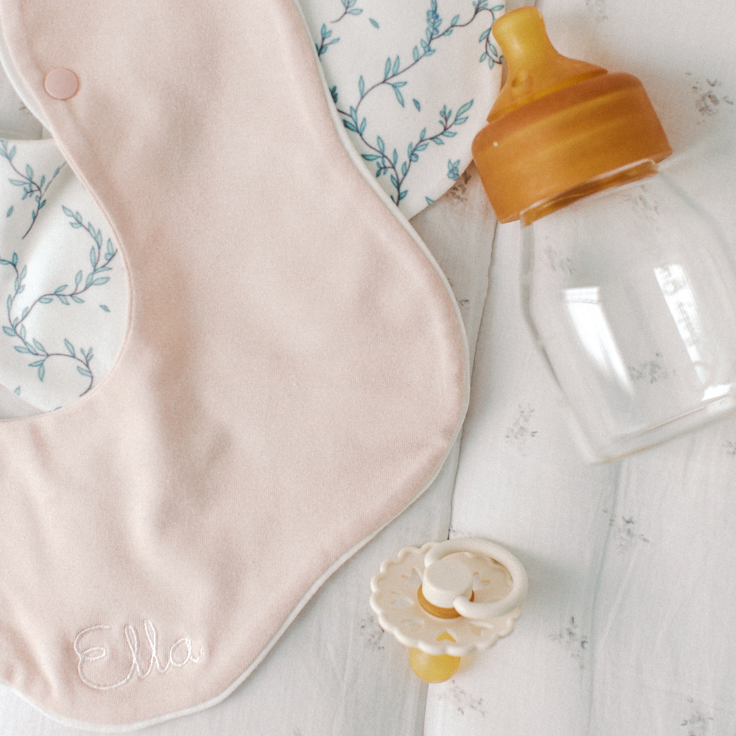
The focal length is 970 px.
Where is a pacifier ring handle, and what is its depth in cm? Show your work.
Pixel: (498, 557)
Endpoints: (441, 542), (517, 607)
Span in the image = √((517 − 441)² + (607 − 542)²) = 100 px
Physical span ≈ 2.9 cm
Depth = focal length × physical span / span in the image = 970 × 2.9 / 100 = 28.1 cm
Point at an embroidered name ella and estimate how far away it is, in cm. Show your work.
Pixel: (133, 644)
Endpoints: (79, 657), (202, 650)
Span in the image = √((202 − 79)² + (657 − 650)²) = 123 px
Physical span ≈ 3.7 cm
Depth = focal length × physical span / span in the image = 970 × 3.7 / 123 = 29.2 cm
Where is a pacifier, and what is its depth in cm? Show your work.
Pixel: (448, 600)
Endpoints: (382, 627), (525, 571)
Span in the image = √((525 − 382)² + (627 − 571)²) = 154 px
Physical span ≈ 4.4 cm
Depth = focal length × physical span / span in the image = 970 × 4.4 / 154 = 27.7 cm
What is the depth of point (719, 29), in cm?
27.5
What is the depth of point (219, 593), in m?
0.29
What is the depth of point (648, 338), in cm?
28.0
